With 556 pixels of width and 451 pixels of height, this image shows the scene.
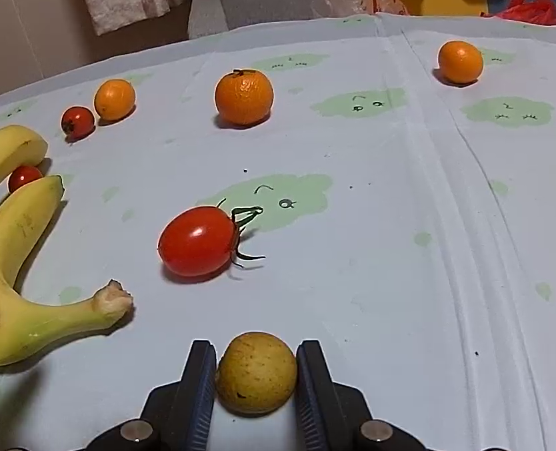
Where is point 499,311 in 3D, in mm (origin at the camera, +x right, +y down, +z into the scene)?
(82, 31, 133)

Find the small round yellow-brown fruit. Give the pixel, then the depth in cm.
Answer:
[256,372], 11.0 cm

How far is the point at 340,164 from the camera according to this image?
0.220 m

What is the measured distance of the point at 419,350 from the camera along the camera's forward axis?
0.127 m

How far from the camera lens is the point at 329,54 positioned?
365mm

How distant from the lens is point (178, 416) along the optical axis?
82 mm

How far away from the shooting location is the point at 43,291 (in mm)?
174

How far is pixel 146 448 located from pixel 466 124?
0.822 feet

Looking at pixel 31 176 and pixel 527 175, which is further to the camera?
pixel 31 176

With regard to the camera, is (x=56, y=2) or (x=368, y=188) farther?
(x=56, y=2)

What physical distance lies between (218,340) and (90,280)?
7.6cm

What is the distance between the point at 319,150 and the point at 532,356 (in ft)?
0.524

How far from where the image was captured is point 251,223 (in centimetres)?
19.1

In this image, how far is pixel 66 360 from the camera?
14.1cm

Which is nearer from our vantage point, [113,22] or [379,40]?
[379,40]

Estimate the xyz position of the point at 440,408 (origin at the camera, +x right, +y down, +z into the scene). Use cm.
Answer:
(5.1, 5.6, 11.0)

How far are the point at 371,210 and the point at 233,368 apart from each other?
0.104m

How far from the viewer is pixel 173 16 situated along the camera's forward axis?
46.73 inches

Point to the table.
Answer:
[496,244]
